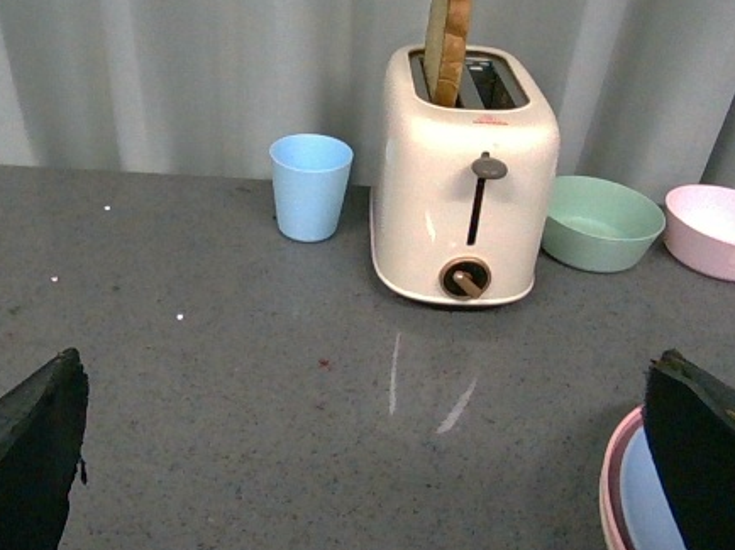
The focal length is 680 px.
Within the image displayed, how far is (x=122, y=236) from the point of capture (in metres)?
0.618

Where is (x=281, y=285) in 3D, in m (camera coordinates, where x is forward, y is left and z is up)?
(0.576, 0.074, -0.008)

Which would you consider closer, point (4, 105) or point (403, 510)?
point (403, 510)

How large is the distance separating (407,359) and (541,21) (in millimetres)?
359

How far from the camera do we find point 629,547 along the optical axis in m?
0.366

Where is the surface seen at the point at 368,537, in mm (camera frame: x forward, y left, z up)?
(389, 0, -147)

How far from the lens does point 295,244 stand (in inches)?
24.93

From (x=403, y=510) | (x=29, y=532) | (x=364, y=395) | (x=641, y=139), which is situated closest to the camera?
(x=29, y=532)

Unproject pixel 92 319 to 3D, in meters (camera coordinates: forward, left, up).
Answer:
(0.516, 0.216, -0.035)

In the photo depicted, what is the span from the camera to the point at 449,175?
484 mm

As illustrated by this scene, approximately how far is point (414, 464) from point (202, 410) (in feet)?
0.470

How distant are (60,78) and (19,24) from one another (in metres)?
0.065

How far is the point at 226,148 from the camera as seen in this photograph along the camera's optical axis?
2.336 ft

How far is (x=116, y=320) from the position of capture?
51.7cm

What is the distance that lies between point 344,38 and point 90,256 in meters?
0.319

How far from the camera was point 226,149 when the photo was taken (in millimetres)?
713

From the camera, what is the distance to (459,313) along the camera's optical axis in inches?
22.34

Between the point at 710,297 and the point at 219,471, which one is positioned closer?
the point at 219,471

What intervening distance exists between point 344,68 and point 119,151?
0.259 m

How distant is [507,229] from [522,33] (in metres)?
0.254

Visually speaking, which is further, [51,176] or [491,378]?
[51,176]

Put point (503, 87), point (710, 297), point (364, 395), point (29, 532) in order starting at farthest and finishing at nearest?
point (710, 297)
point (503, 87)
point (364, 395)
point (29, 532)

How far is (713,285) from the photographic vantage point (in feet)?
2.108
